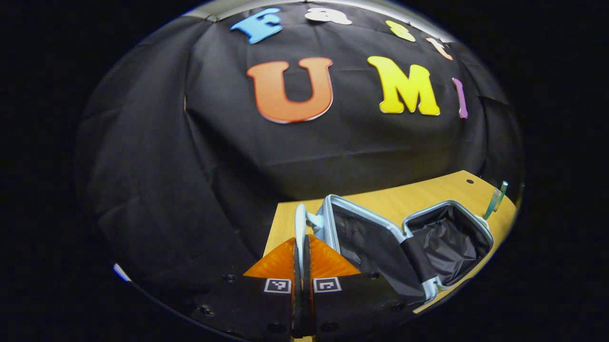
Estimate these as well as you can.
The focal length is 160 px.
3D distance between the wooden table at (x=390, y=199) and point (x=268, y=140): 49 centimetres
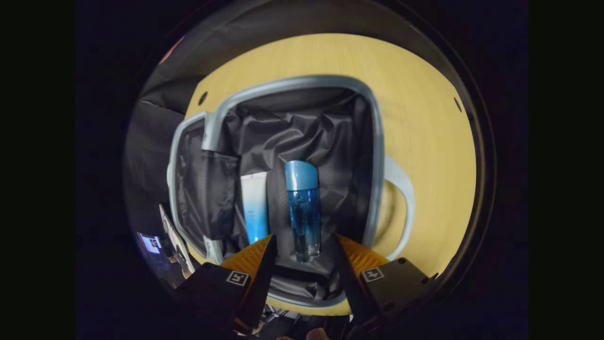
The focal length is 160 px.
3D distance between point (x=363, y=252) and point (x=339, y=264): 2 centimetres
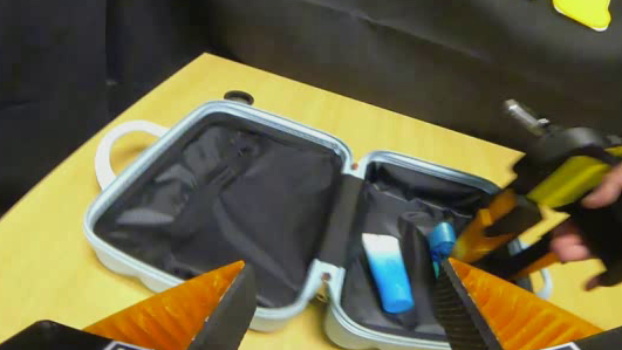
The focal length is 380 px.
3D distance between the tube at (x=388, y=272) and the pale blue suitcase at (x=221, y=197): 20 centimetres
